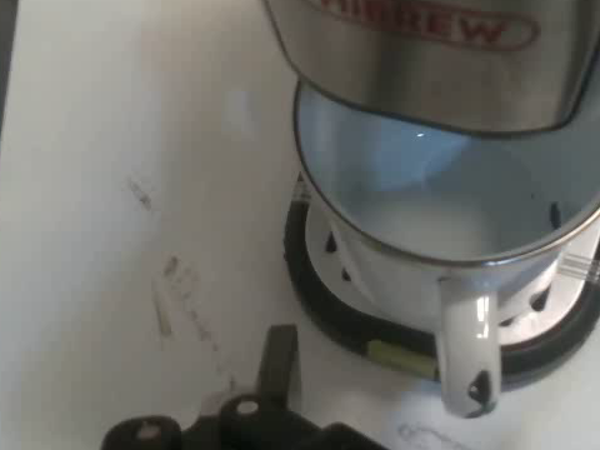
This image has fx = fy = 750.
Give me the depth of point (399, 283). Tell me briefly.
Point (399, 283) sits 20.5 centimetres from the camera.
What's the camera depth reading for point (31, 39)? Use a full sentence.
From the viewpoint of this photo, point (31, 39) is 34.2 centimetres away.
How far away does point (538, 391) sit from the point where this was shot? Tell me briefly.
Point (538, 391) appears at a camera distance of 25.7 centimetres.
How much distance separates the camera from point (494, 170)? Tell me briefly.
Judging by eye, point (494, 170) is 26.1 centimetres from the camera.
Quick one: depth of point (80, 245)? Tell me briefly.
The distance from the camera to point (80, 245) is 29.8 centimetres.
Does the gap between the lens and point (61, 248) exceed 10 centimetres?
Yes.
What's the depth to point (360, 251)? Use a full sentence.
In this image, the depth of point (360, 251) is roughly 19.9 centimetres.
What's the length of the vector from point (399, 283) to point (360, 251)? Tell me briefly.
The straight-line distance between point (399, 283) and point (360, 251) is 1.5 centimetres.
